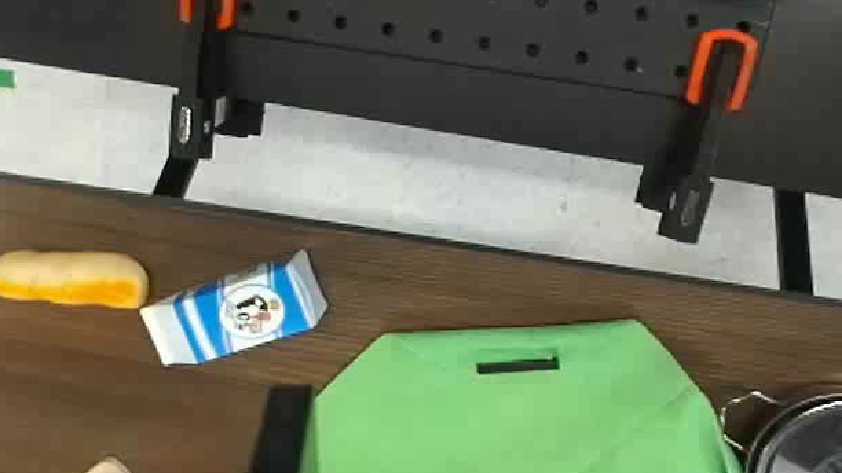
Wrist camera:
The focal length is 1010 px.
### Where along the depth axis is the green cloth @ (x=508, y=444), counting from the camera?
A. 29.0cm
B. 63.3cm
B. 63.3cm

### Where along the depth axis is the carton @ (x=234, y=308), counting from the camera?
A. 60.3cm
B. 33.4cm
A. 60.3cm

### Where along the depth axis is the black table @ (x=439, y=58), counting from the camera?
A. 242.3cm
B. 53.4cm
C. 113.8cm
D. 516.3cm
B. 53.4cm

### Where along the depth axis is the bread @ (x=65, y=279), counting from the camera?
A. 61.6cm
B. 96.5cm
A. 61.6cm

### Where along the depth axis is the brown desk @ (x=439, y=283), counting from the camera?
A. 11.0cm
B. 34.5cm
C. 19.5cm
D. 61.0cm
D. 61.0cm

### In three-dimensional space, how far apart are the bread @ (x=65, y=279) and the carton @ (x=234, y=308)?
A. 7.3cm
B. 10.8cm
B. 10.8cm

